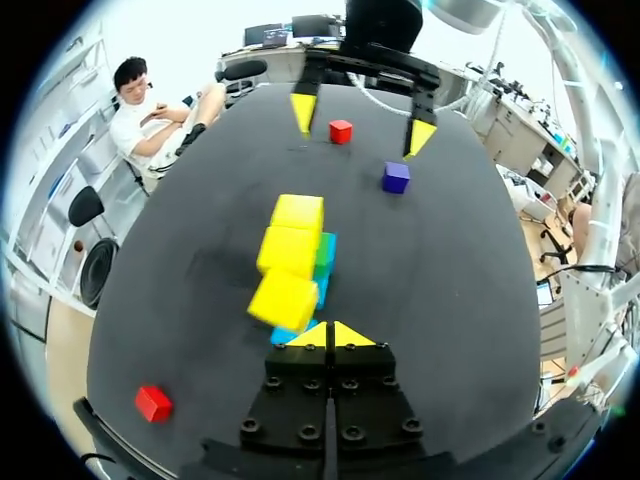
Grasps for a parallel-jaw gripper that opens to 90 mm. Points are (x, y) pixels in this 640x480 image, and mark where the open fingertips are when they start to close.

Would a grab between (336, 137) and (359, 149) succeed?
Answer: No

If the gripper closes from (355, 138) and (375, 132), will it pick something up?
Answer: No

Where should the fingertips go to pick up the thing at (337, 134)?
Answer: [[328, 128], [351, 144]]

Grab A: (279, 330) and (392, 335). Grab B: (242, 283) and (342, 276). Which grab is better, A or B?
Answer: B

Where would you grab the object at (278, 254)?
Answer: [[255, 267], [328, 271]]

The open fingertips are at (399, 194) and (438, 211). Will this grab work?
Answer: No

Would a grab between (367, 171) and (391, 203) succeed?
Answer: No

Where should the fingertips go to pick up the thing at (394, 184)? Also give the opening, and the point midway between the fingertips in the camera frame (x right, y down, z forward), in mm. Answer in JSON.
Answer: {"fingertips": [[375, 179], [410, 184]], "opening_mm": 53, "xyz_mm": [92, -90, 284]}

